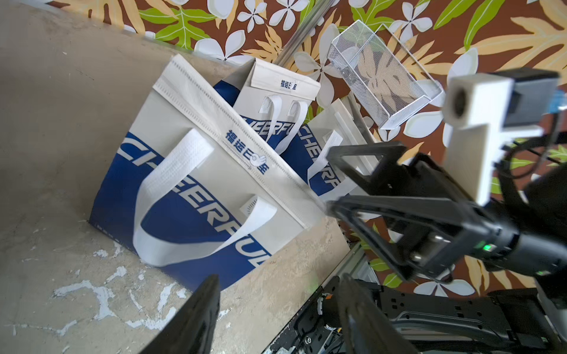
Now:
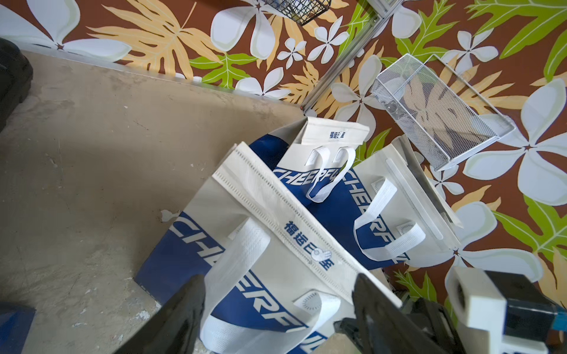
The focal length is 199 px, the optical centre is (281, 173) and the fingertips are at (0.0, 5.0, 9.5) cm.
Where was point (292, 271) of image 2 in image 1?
[236, 180]
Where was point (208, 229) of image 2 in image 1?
[156, 147]
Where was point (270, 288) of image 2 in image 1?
[221, 199]
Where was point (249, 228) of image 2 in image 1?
[193, 136]
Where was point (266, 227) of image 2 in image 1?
[209, 137]
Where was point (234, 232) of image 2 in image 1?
[179, 143]
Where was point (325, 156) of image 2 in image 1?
[278, 106]
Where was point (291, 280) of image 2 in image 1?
[236, 188]
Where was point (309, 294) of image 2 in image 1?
[252, 201]
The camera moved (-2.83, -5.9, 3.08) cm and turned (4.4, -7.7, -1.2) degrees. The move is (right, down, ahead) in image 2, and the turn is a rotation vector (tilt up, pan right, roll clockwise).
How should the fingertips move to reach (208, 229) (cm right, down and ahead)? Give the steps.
In image 1: (156, 147)
Lens distortion: small, but non-square pixels can throw off triangulation
Depth by eye ~ 18.5 cm
Right of the camera ~ -6.8 cm
Down from the camera ~ 4.8 cm
Offset = (right, down, depth) - fingertips = (-6.8, 4.8, 18.5) - (0.0, 5.0, 9.5) = (-6.8, -0.2, 9.0) cm
Would closing now pinch that exact spot? no
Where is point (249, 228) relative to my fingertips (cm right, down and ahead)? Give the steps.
In image 1: (193, 136)
Lens distortion: small, but non-square pixels can throw off triangulation
Depth by eye ~ 16.1 cm
Right of the camera ~ -2.5 cm
Down from the camera ~ 4.1 cm
Offset = (right, down, depth) - fingertips = (-2.5, 4.1, 16.1) - (0.0, 5.0, 9.5) = (-2.5, -0.9, 6.6) cm
Would closing now pinch that exact spot? no
